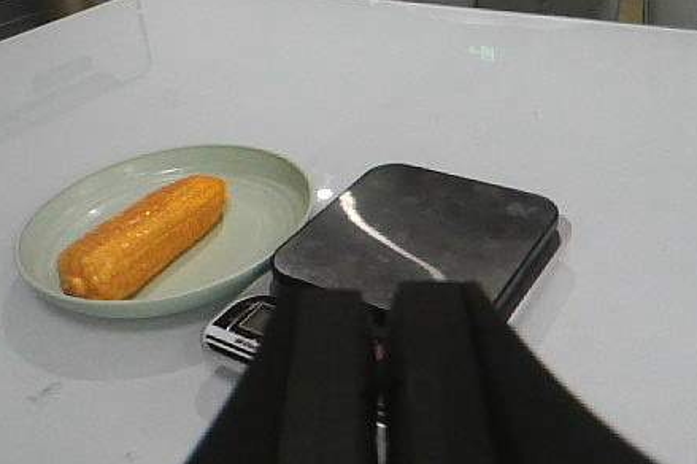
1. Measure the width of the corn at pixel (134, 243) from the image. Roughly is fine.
5 cm
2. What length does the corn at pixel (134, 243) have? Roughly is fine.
13 cm
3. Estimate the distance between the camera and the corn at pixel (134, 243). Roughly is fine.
48 cm
